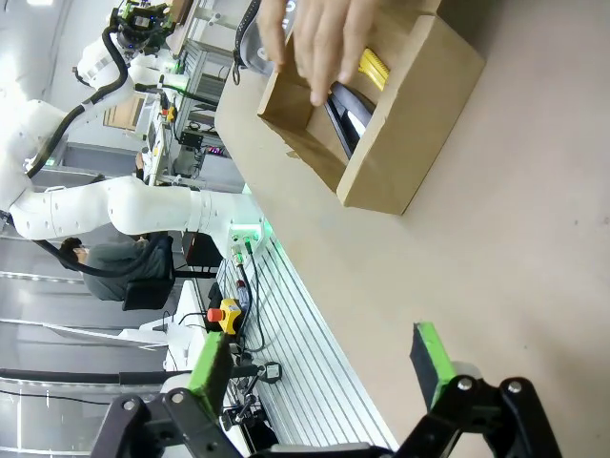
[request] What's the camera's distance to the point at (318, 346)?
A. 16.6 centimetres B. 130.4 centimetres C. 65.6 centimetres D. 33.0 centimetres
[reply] C. 65.6 centimetres
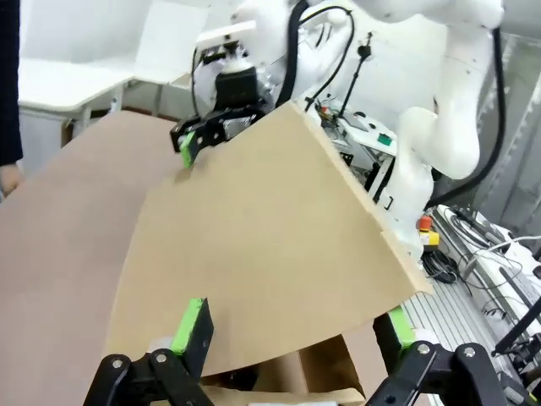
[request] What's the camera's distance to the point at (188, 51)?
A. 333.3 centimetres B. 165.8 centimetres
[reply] B. 165.8 centimetres
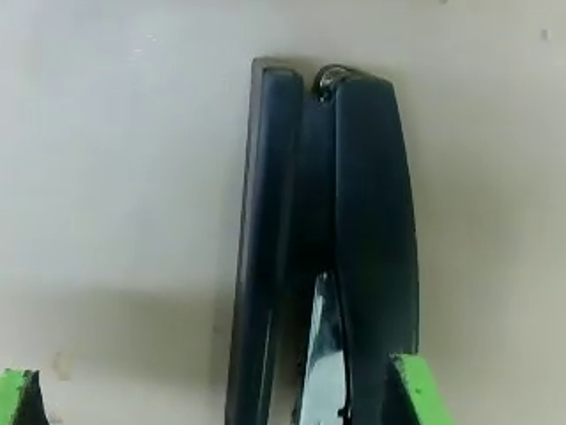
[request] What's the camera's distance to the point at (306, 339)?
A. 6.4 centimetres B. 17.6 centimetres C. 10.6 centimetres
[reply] B. 17.6 centimetres
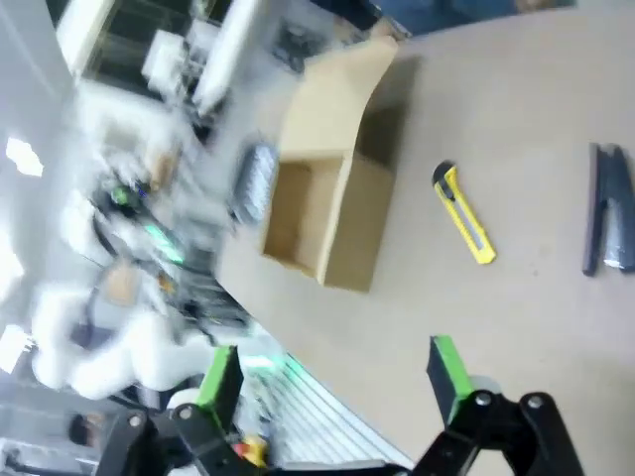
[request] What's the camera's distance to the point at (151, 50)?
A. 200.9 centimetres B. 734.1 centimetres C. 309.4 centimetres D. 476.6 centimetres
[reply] D. 476.6 centimetres
